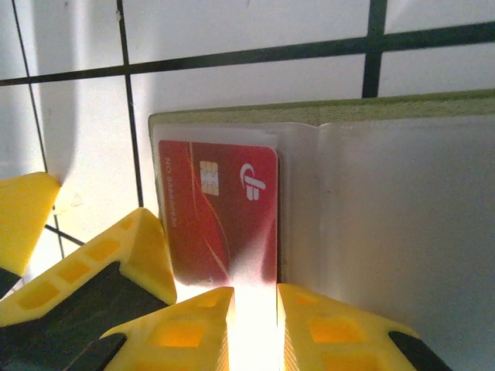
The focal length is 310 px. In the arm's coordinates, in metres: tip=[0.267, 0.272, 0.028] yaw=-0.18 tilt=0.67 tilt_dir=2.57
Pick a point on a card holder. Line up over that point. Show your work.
Card holder: pixel (401, 233)
Spot straight below the gripper: (269, 289)
Error right in the picture ≈ 0.036 m
Error up in the picture ≈ 0.026 m
Picture right, in the arm's axes = (cos(yaw), sin(yaw)) = (cos(-0.18), sin(-0.18)) = (0.984, -0.179)
Picture up, in the arm's axes = (-sin(yaw), cos(yaw)) = (0.179, 0.984)
Move = error right × picture right + error up × picture up = 0.036 × (0.984, -0.179) + 0.026 × (0.179, 0.984) = (0.040, 0.019) m
Goal = tip + move = (0.267, 0.272) + (0.040, 0.019) = (0.307, 0.291) m
Distance to move = √(0.040² + 0.019²) = 0.044 m
Lined up to begin with (within 0.02 m)? 0.044 ≥ 0.02, so no
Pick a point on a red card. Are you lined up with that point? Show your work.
Red card: pixel (217, 208)
Spot straight below the gripper: (269, 289)
Error right in the picture ≈ -0.019 m
Error up in the picture ≈ 0.025 m
Picture right, in the arm's axes = (cos(yaw), sin(yaw)) = (cos(-0.18), sin(-0.18)) = (0.984, -0.179)
Picture up, in the arm's axes = (-sin(yaw), cos(yaw)) = (0.179, 0.984)
Move = error right × picture right + error up × picture up = -0.019 × (0.984, -0.179) + 0.025 × (0.179, 0.984) = (-0.014, 0.028) m
Goal = tip + move = (0.267, 0.272) + (-0.014, 0.028) = (0.253, 0.300) m
Distance to move = √((-0.014)² + 0.028²) = 0.031 m
Lined up (within 0.02 m)? 0.031 ≥ 0.02, so no
